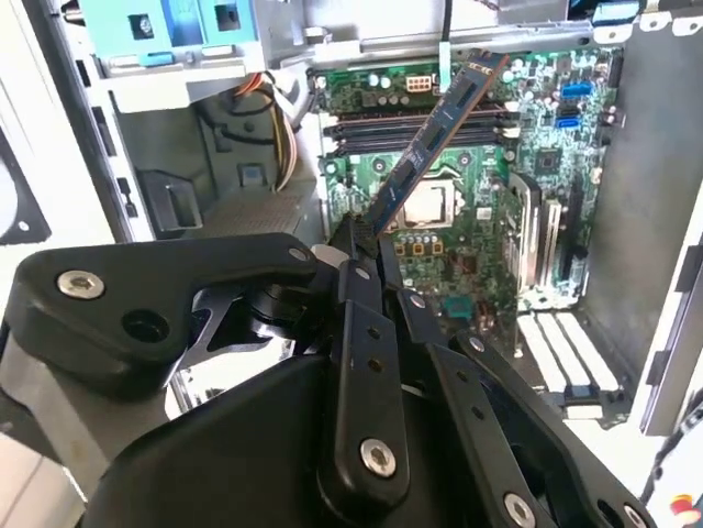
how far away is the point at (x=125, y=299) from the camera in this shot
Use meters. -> 0.07 m
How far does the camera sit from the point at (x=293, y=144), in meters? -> 0.38 m
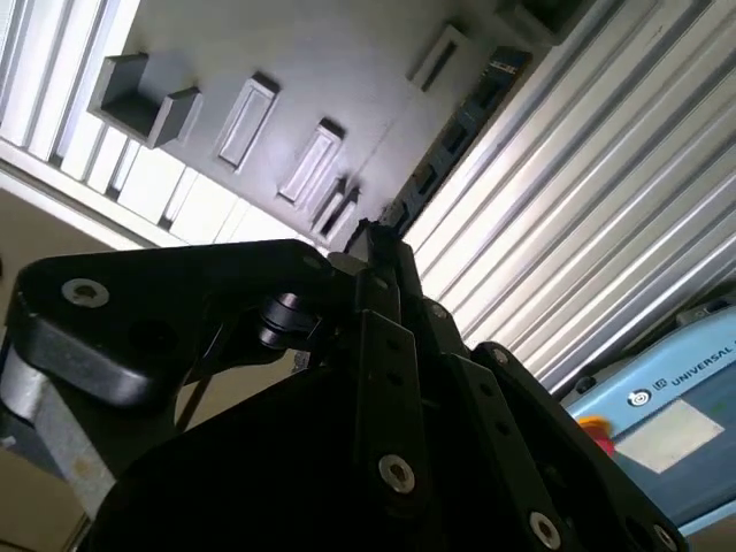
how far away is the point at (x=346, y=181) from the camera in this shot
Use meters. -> 0.30 m
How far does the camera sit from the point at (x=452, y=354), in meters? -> 0.10 m
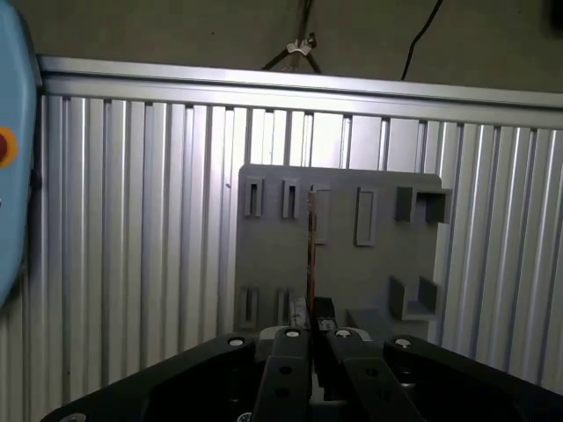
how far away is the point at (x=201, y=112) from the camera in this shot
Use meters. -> 0.34 m
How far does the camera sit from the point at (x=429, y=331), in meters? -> 0.37 m
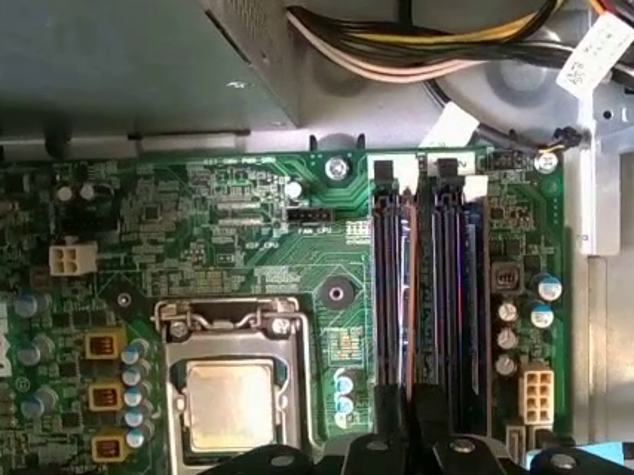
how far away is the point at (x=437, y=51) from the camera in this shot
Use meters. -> 0.20 m
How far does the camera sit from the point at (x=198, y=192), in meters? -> 0.21 m
